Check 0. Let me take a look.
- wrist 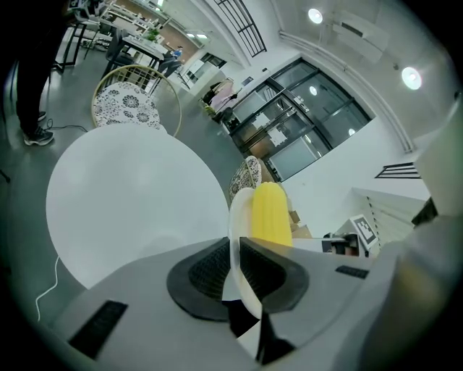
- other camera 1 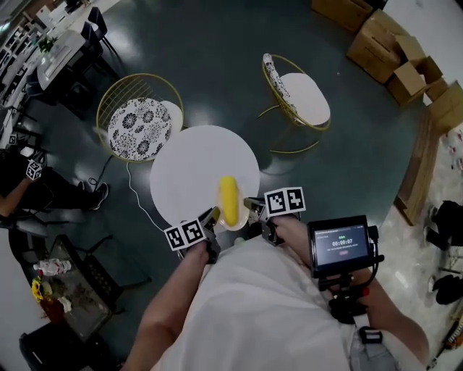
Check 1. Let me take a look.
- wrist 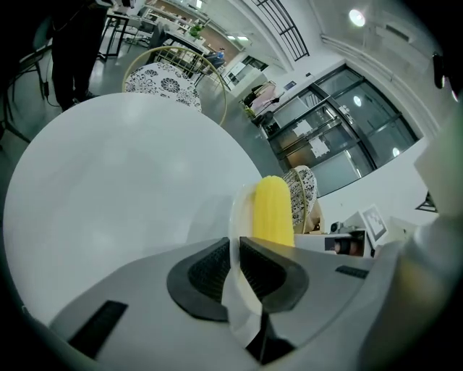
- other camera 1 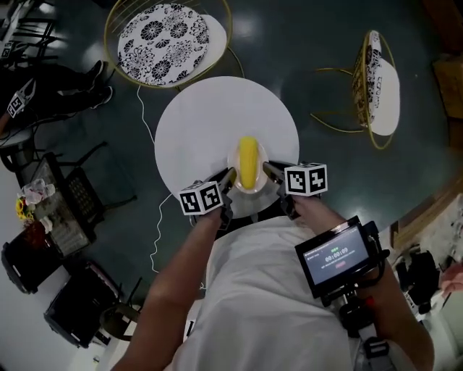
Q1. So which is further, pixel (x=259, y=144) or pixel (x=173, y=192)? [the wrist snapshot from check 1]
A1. Pixel (x=259, y=144).

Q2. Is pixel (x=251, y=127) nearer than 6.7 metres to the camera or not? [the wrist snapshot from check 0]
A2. Yes.

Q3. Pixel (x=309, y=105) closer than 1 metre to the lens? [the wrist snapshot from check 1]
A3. No.

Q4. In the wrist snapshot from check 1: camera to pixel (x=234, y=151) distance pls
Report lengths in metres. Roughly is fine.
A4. 0.3 metres.

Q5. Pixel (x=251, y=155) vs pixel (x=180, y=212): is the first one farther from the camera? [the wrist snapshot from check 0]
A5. Yes.

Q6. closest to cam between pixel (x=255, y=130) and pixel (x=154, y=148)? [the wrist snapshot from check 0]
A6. Pixel (x=154, y=148).

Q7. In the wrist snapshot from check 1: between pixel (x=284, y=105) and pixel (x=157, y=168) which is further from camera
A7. Pixel (x=284, y=105).

